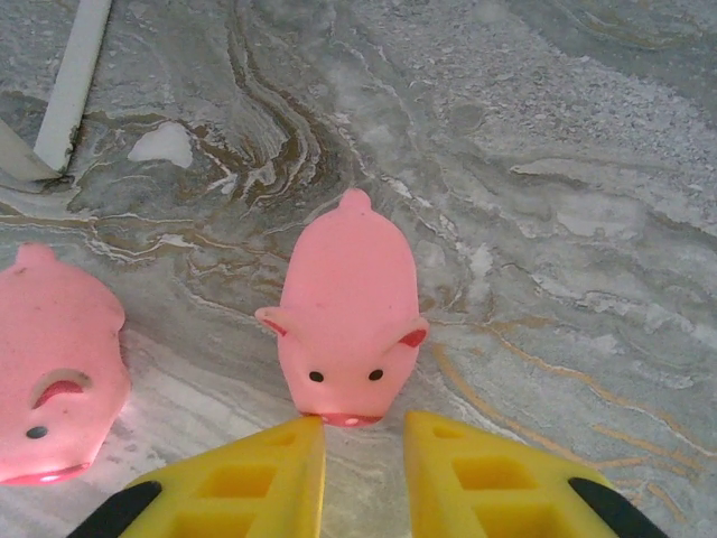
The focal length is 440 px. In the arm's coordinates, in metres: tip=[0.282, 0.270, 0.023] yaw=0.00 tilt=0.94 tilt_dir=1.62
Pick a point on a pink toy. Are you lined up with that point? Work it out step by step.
Pink toy: pixel (65, 378)
Where the gripper would land if it went straight down: (365, 435)
Error right in the picture ~ -0.056 m
Error up in the picture ~ 0.008 m
Picture right, in the arm's axes = (cos(yaw), sin(yaw)) = (cos(0.00), sin(0.00)) = (1.000, 0.000)
Picture up, in the arm's axes = (-sin(yaw), cos(yaw)) = (0.000, 1.000)
Move = error right * picture right + error up * picture up = -0.056 * (1.000, 0.000) + 0.008 * (0.000, 1.000) = (-0.056, 0.008) m
Goal = tip + move = (0.282, 0.270) + (-0.056, 0.008) = (0.226, 0.278) m
Distance to move = sqrt((-0.056)**2 + 0.008**2) = 0.057 m
Lined up (within 0.02 m)? 0.057 >= 0.02, so no
